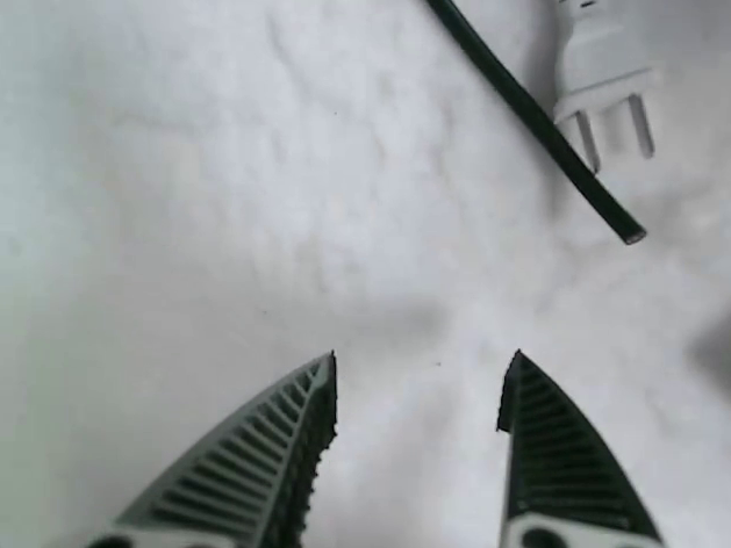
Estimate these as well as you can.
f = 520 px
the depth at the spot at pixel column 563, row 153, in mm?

approx. 128 millimetres

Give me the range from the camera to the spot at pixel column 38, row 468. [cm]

approx. 17.5 centimetres

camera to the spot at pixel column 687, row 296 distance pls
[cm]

approx. 13.2 centimetres

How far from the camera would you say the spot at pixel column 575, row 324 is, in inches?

approx. 5.4 inches

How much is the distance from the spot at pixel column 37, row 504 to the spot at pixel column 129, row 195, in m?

approx. 0.111 metres

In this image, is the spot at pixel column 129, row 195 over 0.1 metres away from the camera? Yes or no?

yes

